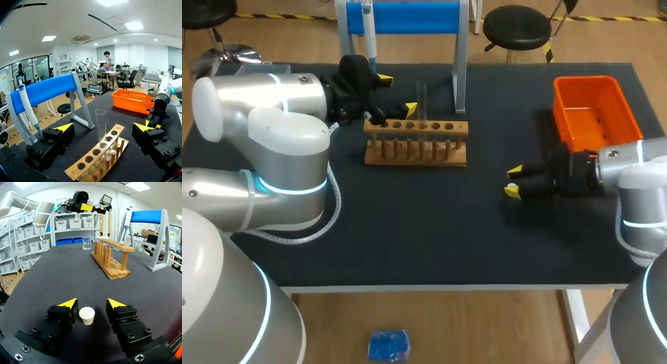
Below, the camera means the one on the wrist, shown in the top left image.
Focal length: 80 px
farther from camera (the point at (116, 57) vs the test tube located at (100, 125)) ... the point at (116, 57)
depth order the point at (93, 44) vs the wooden rack located at (85, 162) - farther ... the point at (93, 44)
the point at (48, 38) distance from viewpoint ... 264 cm
the wooden rack located at (85, 162) to the test tube located at (100, 125) straight line ... 11 cm
